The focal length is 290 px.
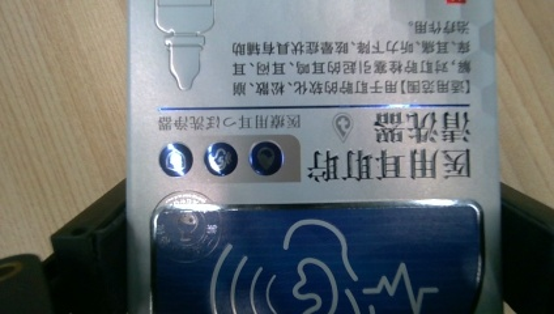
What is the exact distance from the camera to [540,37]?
0.338 feet

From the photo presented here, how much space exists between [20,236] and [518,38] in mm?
194

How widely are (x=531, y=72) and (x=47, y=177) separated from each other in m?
0.180

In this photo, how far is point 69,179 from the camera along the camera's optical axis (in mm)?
103

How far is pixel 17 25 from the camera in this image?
10.4 cm

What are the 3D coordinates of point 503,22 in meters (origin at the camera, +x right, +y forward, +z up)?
(0.083, 0.103, 0.049)

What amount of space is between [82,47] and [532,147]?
0.168 metres

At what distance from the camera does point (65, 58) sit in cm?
10.4

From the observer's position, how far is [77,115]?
10.3 centimetres

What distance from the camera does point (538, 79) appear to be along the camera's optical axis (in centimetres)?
10.3

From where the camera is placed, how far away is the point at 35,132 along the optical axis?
0.103 metres

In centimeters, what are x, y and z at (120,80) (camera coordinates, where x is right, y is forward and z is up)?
(-5.7, 10.3, 2.8)

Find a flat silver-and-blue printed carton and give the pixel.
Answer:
[314, 131]

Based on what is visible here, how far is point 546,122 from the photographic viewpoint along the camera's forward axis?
0.102 metres
